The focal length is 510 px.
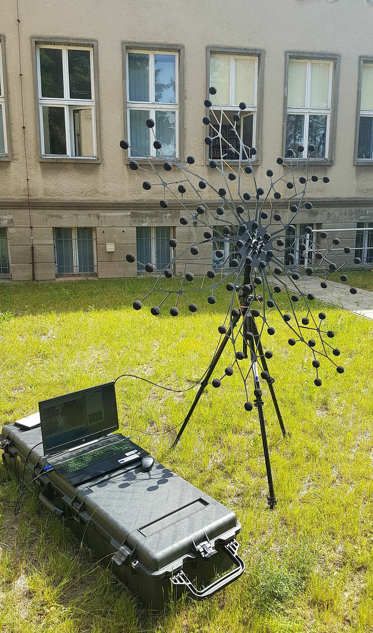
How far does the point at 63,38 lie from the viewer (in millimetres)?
10453

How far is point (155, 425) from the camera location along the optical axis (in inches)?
173

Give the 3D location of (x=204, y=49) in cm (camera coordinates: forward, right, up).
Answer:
(1122, 39, 592)

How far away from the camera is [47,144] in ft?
36.1

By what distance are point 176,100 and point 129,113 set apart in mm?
1121

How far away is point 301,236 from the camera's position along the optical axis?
126 inches

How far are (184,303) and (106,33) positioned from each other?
20.7 ft

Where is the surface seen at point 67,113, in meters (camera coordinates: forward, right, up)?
(11.05, -2.60, 4.42)

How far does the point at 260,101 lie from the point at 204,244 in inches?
142

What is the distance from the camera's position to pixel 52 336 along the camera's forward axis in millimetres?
6746

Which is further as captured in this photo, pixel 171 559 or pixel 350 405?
pixel 350 405

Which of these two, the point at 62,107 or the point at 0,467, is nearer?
the point at 0,467

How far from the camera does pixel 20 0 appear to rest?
10156mm

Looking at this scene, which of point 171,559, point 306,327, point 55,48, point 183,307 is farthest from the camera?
point 55,48

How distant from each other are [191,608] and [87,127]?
10559 mm

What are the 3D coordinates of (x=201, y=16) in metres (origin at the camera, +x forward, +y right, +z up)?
(11.08, 0.32, 6.57)

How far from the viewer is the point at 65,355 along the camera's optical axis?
600 centimetres

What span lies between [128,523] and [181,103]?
10535mm

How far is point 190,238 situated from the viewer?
474 inches

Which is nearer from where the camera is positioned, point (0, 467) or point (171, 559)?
point (171, 559)

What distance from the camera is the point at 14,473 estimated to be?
3.60 meters

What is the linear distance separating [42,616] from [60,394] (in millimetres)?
2657

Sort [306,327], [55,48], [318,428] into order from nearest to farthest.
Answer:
[306,327] → [318,428] → [55,48]
